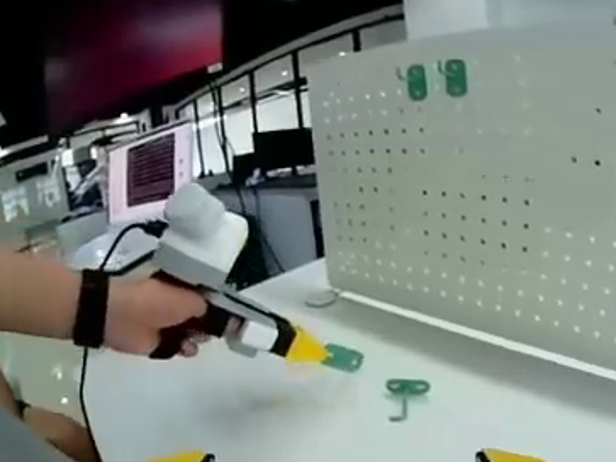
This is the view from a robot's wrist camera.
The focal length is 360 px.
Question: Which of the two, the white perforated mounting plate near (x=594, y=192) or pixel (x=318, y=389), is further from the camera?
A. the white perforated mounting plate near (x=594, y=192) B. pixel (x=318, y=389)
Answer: B

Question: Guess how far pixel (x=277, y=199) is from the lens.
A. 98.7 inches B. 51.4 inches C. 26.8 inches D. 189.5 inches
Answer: A

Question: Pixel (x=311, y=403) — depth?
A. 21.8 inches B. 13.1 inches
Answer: B

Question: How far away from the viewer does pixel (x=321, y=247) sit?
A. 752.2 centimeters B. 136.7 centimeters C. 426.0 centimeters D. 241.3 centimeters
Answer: D

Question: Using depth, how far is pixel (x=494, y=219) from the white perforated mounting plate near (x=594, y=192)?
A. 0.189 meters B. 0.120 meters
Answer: B

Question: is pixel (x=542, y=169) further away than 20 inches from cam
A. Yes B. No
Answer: B

